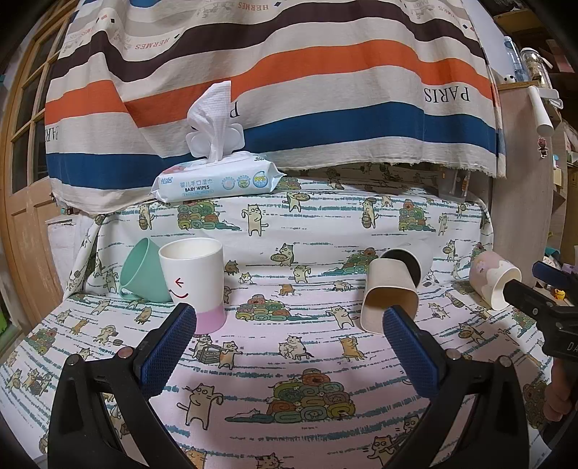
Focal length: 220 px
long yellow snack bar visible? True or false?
false
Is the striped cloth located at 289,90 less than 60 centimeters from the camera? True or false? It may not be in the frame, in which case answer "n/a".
true
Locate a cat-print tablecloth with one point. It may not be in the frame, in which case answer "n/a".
289,360
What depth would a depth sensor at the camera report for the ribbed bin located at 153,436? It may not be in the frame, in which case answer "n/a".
n/a
